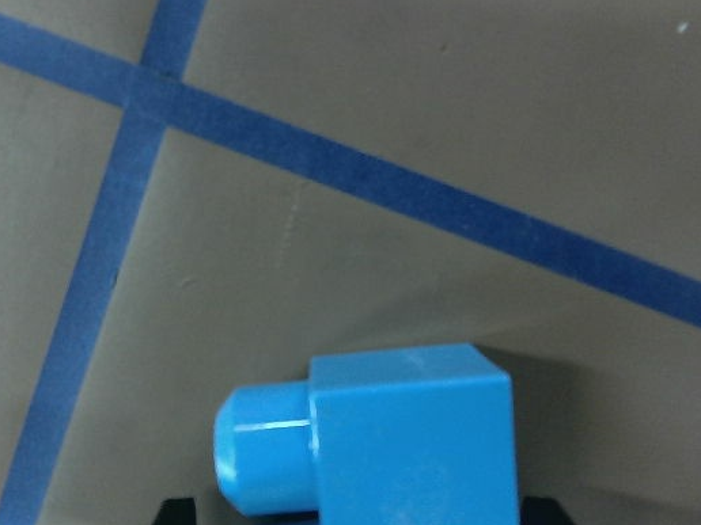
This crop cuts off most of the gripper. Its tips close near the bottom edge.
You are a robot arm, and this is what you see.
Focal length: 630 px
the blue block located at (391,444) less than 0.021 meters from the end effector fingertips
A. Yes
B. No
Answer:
B
